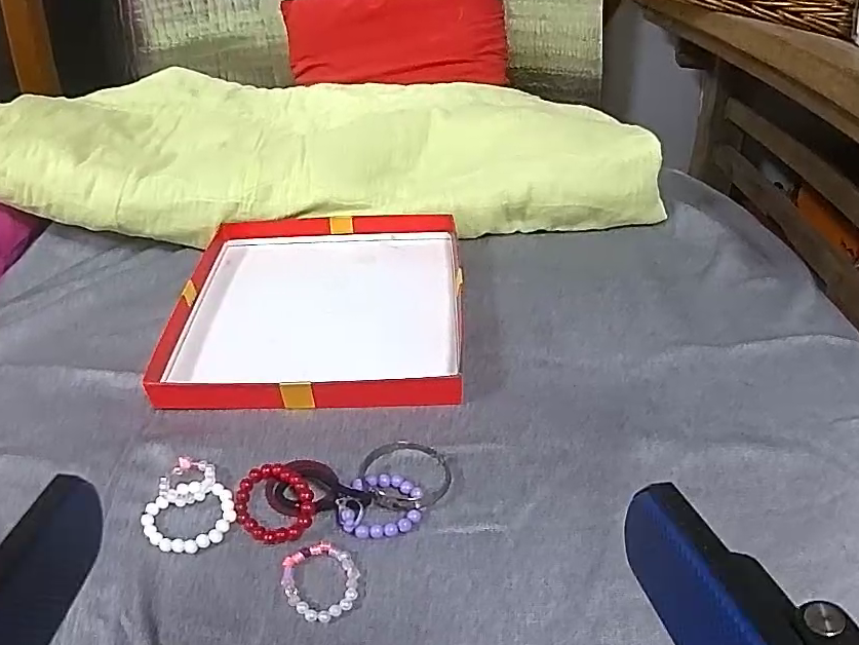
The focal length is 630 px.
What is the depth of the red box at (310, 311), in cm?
60.8
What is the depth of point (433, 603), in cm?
34.8
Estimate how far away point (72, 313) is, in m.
0.64
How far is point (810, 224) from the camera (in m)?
0.88
